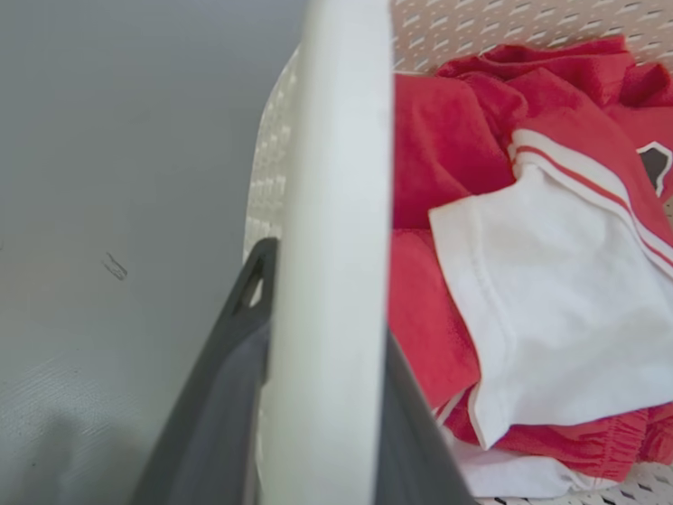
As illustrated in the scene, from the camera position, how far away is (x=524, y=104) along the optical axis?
0.523 feet

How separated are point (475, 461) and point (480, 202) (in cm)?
11.0

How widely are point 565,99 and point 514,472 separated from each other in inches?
5.65

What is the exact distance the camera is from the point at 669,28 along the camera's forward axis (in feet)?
0.567

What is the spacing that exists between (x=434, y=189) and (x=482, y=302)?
0.040m

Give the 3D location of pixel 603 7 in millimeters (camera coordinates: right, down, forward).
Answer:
(97, -89, 163)

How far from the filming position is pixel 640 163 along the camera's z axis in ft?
0.550

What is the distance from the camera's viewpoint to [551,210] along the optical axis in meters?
0.148

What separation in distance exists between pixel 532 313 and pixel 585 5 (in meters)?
0.112

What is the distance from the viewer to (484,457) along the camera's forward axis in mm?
188

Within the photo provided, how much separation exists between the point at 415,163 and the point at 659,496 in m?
0.174

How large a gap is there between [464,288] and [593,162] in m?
0.060

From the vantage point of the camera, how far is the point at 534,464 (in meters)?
0.186

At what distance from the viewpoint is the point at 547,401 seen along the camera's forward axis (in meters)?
0.171

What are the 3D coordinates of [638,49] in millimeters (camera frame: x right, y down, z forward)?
(119, -80, 180)

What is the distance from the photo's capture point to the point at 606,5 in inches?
6.40

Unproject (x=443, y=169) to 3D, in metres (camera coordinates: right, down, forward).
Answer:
(0.035, -0.028, 0.149)

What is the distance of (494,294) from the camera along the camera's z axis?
152mm
